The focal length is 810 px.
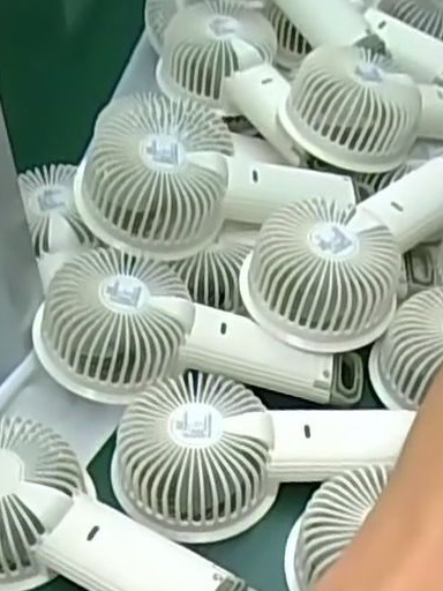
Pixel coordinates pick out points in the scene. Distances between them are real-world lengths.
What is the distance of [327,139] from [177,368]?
0.18 metres

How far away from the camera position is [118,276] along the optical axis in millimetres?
444

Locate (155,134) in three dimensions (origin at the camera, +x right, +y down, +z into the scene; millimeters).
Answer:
(-38, -90, 476)

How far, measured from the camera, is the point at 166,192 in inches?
18.50

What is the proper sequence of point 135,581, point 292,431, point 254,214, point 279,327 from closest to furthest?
point 135,581 → point 292,431 → point 279,327 → point 254,214

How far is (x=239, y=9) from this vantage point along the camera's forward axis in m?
0.62

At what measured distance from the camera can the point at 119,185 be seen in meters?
0.47

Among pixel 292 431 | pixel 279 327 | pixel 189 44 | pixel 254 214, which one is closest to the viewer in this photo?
pixel 292 431

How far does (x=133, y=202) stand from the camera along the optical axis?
1.513 ft

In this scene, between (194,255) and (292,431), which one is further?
(194,255)

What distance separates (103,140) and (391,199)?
16.9 centimetres

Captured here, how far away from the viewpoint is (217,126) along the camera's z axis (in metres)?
0.54

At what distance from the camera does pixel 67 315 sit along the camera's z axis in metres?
0.43

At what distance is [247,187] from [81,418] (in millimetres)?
166

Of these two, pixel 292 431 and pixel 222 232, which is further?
pixel 222 232

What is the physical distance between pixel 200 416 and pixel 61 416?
0.319 feet

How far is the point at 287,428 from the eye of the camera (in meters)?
0.41

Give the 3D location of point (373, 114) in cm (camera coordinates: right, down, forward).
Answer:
(9.0, -10.6, 50.9)

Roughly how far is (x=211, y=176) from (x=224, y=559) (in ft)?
0.71

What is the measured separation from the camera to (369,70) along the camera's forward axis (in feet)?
1.74

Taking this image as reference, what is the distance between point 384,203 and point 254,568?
0.22 m

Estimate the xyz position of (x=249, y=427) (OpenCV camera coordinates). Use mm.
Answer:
(14, 67, 406)

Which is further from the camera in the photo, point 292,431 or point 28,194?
point 28,194
